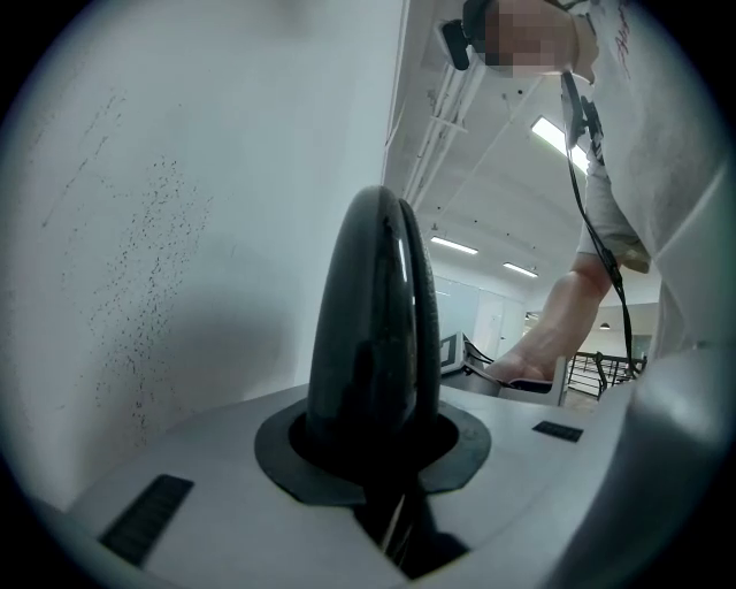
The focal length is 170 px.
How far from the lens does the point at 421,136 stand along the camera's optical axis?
80.97 inches

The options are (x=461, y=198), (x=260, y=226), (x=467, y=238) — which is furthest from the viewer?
(x=467, y=238)

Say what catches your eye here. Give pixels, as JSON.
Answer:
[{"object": "wall", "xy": [173, 230]}]

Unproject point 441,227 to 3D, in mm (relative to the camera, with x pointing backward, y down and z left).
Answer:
(-4234, -1771, -1922)

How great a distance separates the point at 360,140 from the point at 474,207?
400.9 cm

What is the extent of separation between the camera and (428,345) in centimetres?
6.3

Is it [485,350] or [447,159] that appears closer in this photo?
[447,159]

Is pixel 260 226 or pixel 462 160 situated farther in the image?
pixel 462 160

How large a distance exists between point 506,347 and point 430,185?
5.278 metres

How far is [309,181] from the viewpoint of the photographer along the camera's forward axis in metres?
0.262

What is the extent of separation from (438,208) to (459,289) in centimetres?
233.7

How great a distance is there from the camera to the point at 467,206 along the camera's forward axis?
11.038 ft

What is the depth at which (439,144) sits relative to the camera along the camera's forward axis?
55.82 inches

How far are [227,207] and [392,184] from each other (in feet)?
12.895

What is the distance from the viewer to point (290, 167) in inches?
7.62

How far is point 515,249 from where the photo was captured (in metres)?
3.956

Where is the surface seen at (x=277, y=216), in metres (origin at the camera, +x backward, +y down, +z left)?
(-0.205, -0.103, 0.120)

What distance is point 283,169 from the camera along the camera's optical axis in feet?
0.597
